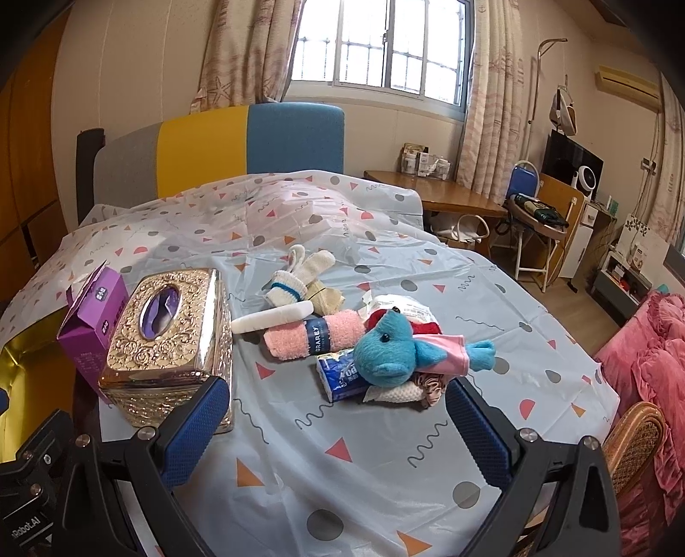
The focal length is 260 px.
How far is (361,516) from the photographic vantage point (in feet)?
0.563

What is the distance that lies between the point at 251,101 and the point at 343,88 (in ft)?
1.573

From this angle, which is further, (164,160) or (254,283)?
(164,160)

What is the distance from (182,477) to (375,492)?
7.76 inches

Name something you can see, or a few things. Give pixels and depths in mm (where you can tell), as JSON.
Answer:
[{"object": "blue plush toy", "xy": [392, 349], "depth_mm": 231}, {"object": "wicker chair", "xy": [634, 441]}, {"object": "blue tissue pack", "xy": [343, 377], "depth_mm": 270}, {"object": "rolled pink towel", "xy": [315, 334], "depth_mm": 315}, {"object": "headboard", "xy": [214, 150], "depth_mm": 802}]

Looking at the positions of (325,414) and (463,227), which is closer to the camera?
(325,414)

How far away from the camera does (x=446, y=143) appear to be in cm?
123.5

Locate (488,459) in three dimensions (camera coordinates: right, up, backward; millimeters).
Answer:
(50, -53, -64)

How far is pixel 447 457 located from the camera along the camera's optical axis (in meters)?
0.219

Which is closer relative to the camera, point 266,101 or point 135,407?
point 135,407

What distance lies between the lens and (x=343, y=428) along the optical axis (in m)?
0.249

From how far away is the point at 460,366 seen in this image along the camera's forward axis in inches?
8.88

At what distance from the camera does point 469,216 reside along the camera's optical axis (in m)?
0.954

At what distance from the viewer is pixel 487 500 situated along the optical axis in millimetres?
171

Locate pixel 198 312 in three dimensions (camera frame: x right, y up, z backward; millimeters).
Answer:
(-131, -13, -225)

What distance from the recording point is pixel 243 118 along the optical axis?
0.785m

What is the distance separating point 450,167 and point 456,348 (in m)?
1.438

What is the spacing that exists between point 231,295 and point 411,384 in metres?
0.293
